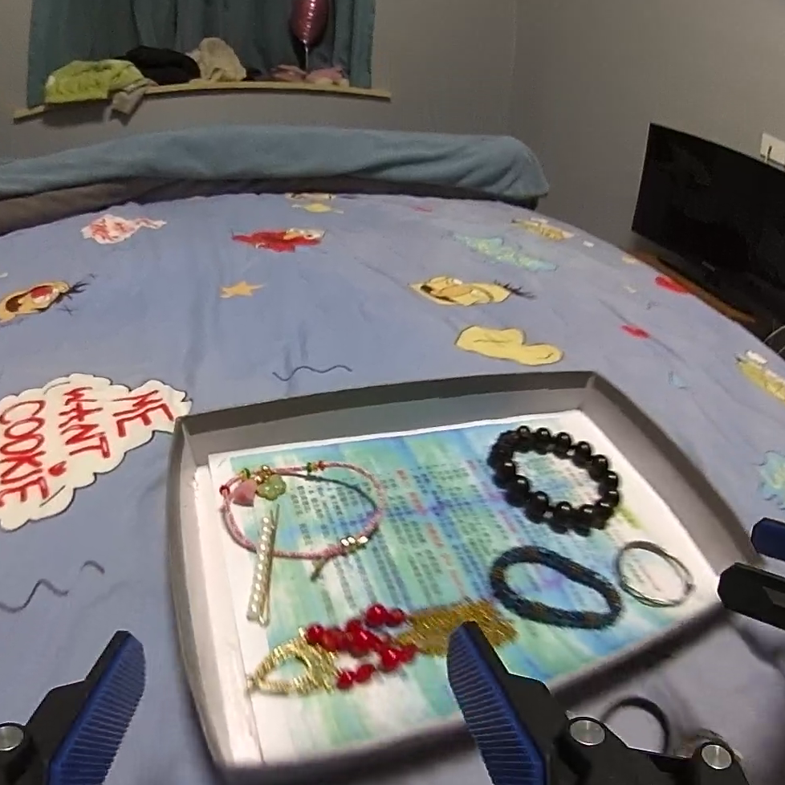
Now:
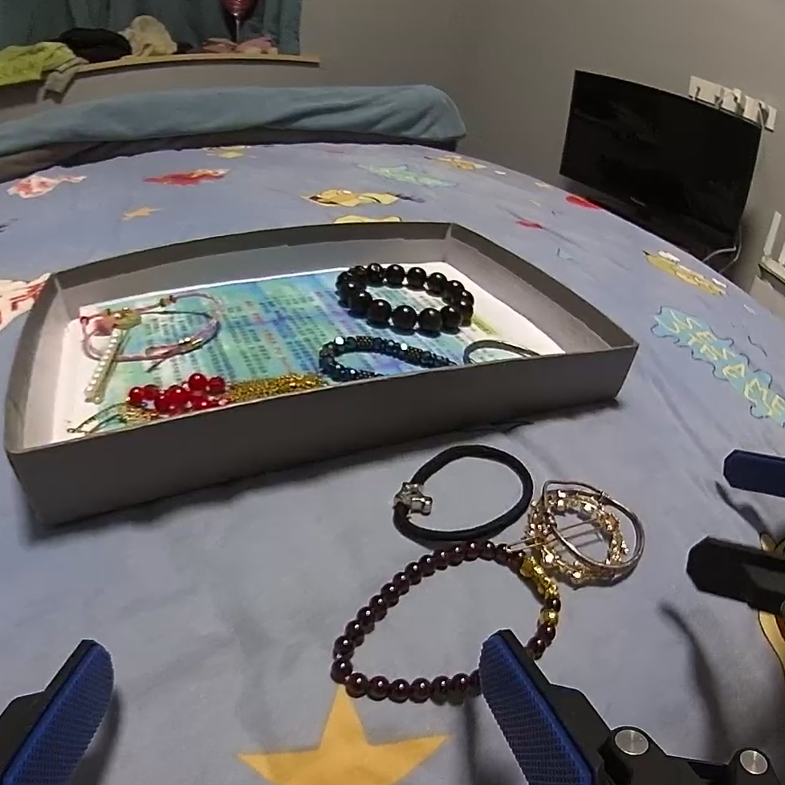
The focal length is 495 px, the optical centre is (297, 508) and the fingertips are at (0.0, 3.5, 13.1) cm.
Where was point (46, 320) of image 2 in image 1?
[180, 484]
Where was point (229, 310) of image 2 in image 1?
[383, 484]
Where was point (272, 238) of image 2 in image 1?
[421, 390]
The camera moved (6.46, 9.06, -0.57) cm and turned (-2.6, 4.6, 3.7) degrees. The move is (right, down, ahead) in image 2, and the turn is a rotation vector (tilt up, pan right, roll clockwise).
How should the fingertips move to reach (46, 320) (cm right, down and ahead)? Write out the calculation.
Match in image 1: (180, 484)
Lens distortion: too large to triangulate
Depth ~ 24.0 cm
Right of the camera ~ -14.3 cm
Down from the camera ~ -10.7 cm
Offset = (right, down, depth) - fingertips = (-14.3, -10.7, 24.0) - (0.0, 3.5, 13.1) = (-14.3, -14.2, 10.9) cm
Is that point where the fingertips would close? no
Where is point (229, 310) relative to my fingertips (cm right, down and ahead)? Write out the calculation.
Match in image 1: (383, 484)
Lens distortion: too large to triangulate
Depth ~ 27.6 cm
Right of the camera ~ -4.1 cm
Down from the camera ~ -11.8 cm
Offset = (right, down, depth) - fingertips = (-4.1, -11.8, 27.6) - (0.0, 3.5, 13.1) = (-4.1, -15.3, 14.5) cm
Is that point where the fingertips would close? no
